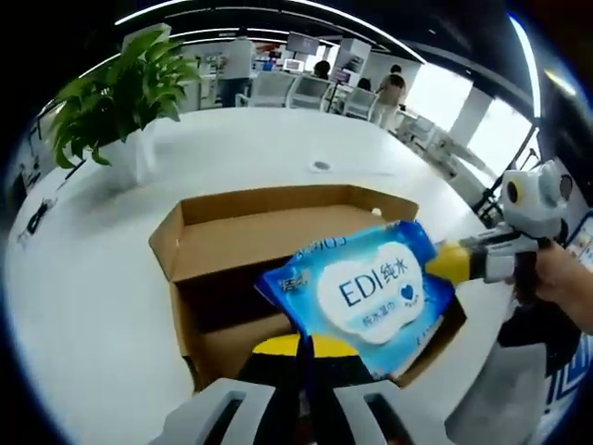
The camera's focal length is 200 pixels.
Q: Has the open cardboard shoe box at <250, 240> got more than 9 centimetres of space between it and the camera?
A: yep
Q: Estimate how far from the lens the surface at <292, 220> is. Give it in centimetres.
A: 27.3 centimetres
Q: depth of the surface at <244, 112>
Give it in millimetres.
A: 666 millimetres
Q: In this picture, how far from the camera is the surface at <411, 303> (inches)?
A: 5.8 inches
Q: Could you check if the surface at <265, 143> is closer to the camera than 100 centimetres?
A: yep
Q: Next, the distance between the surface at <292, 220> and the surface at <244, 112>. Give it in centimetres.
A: 69.7 centimetres
